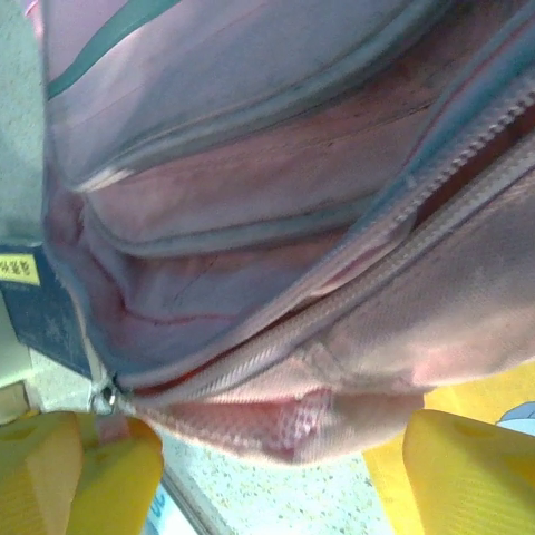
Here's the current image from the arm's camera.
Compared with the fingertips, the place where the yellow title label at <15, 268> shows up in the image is higher.
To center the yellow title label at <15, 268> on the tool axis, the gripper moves 0.23 m to the left and 0.13 m down.
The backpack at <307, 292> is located 0.03 m from the end effector's fingertips.
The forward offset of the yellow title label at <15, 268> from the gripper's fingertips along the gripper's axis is 0.34 m.
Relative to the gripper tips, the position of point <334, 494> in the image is lower.
